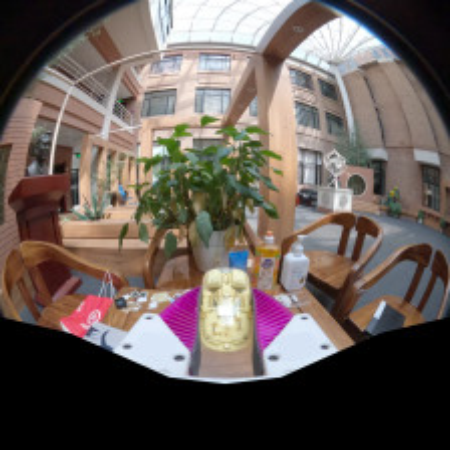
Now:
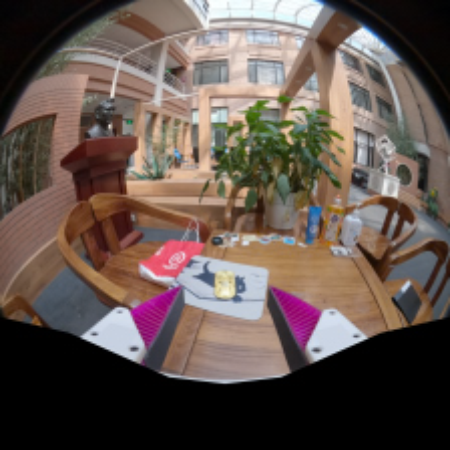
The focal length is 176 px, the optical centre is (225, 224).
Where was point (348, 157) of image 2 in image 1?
[290, 179]
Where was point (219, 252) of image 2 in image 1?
[122, 318]
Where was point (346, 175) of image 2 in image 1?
[289, 199]
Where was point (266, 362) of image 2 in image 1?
out of view
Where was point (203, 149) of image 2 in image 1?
hidden
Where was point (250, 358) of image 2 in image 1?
out of view
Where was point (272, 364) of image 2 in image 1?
out of view
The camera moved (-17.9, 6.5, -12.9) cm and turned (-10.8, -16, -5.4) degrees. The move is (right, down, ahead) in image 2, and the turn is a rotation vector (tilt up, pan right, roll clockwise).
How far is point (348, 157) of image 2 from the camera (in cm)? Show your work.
Same point in image 1: (290, 179)
Lens distortion: too large to triangulate
Depth by eye: about 137.0 cm
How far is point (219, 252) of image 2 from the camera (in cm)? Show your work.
Same point in image 1: (122, 318)
Lens distortion: too large to triangulate
Depth by eye: about 62.9 cm
